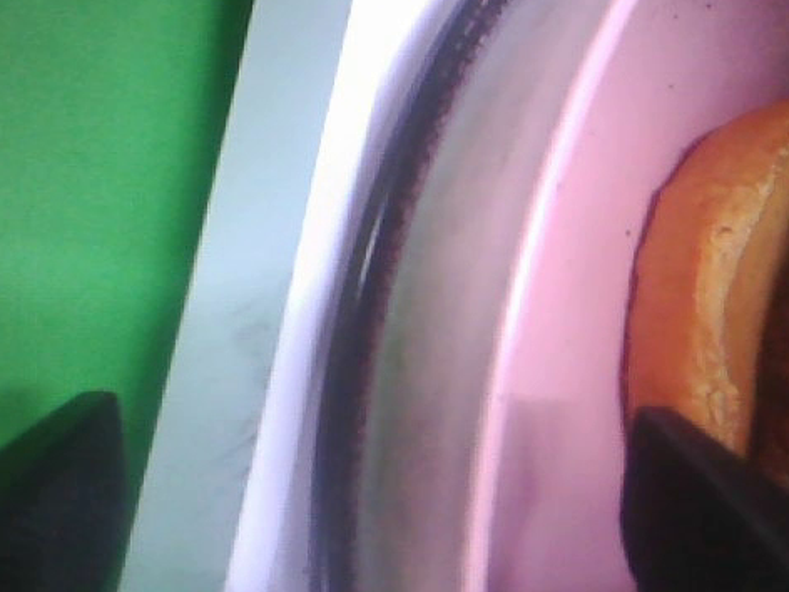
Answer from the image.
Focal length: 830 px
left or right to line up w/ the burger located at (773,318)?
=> I'd say right.
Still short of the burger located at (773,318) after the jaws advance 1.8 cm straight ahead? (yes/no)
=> Yes
